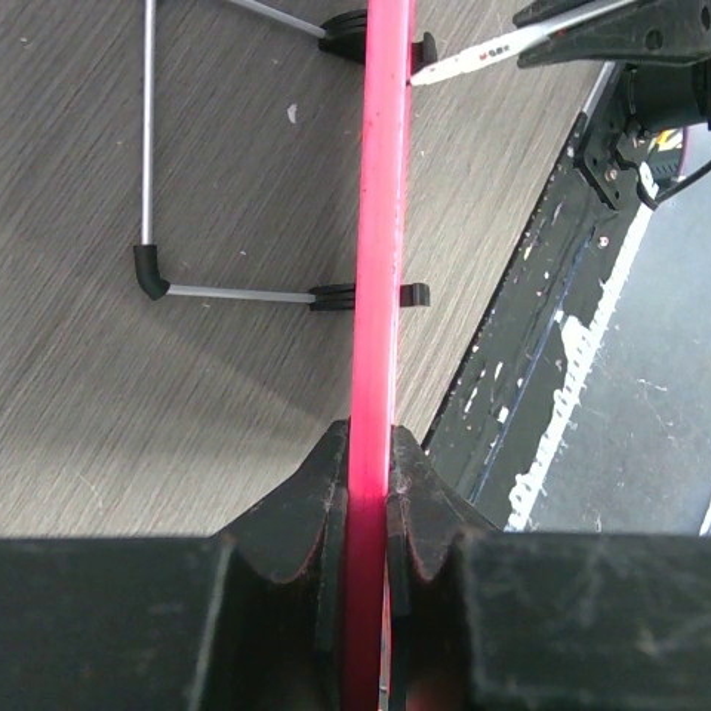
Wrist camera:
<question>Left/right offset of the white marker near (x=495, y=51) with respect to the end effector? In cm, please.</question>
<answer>Roughly 5.7 centimeters to the right.</answer>
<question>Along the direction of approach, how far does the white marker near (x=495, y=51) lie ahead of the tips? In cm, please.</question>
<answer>21.4 centimeters.</answer>
